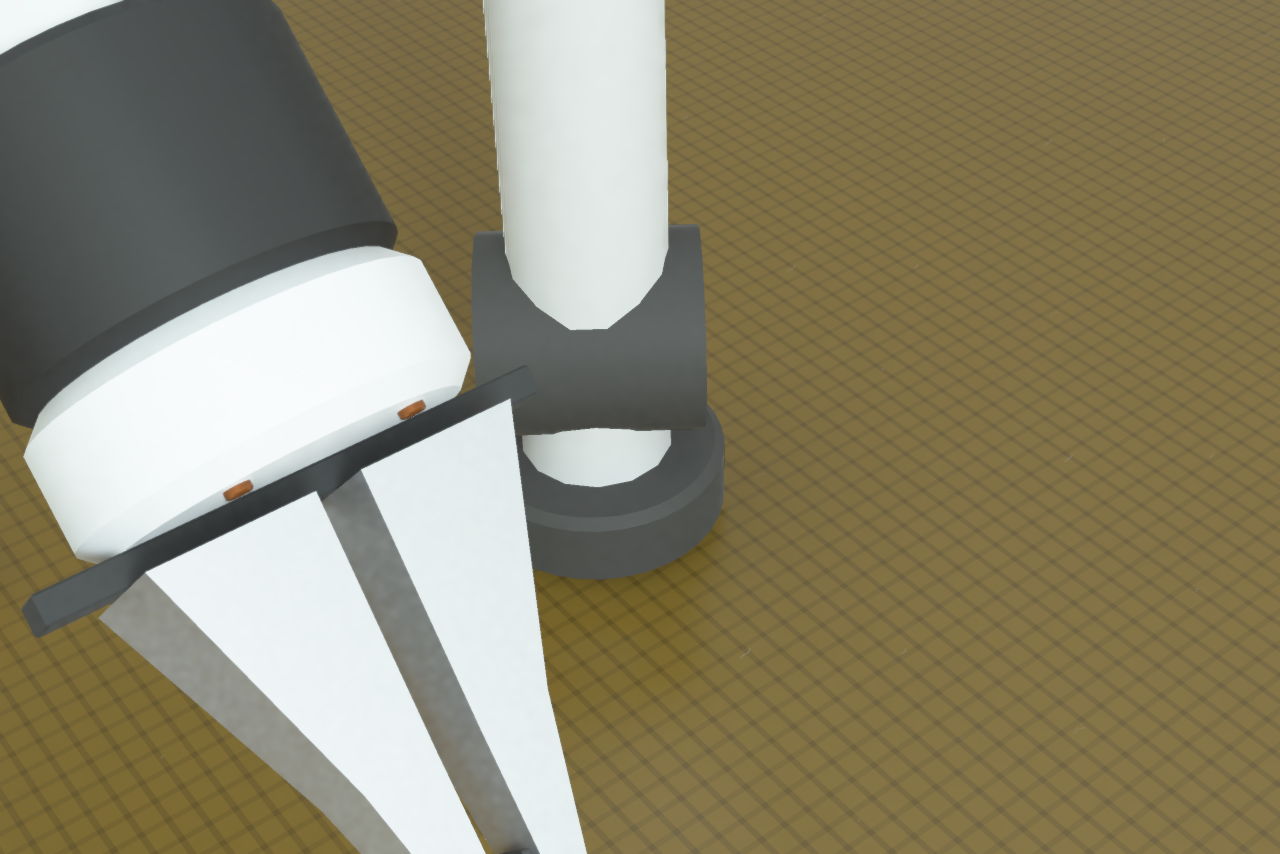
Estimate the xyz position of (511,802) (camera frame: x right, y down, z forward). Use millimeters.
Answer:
(-22, 64, 321)

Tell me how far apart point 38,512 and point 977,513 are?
1.335 feet

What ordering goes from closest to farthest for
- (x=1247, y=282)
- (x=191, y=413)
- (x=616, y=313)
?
1. (x=191, y=413)
2. (x=616, y=313)
3. (x=1247, y=282)

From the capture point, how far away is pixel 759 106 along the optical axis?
106.1 centimetres

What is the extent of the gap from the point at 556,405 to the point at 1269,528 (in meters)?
0.309

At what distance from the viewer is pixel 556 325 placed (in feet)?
2.343

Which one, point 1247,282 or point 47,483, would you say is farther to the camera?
point 1247,282

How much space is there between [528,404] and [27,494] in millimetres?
250

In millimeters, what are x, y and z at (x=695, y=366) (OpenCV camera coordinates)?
(21, -23, 718)

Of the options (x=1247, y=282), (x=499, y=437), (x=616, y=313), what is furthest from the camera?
(x=1247, y=282)

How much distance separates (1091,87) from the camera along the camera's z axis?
42.03 inches

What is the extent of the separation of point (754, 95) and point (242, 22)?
0.778m

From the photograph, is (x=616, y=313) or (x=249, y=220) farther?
(x=616, y=313)

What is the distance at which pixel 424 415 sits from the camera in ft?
1.110

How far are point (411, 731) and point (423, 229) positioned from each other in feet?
2.244

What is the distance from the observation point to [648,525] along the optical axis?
75.7 cm

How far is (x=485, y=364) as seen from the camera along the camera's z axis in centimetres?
71.6

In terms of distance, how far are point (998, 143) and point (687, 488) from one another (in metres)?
0.362

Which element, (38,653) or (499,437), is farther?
(38,653)

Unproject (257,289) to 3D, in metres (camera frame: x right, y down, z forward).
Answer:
(-0.061, -0.022, 0.298)

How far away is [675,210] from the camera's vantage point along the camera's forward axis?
98.3 cm

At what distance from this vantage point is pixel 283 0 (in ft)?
3.846

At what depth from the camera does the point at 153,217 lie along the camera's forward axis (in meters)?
0.294
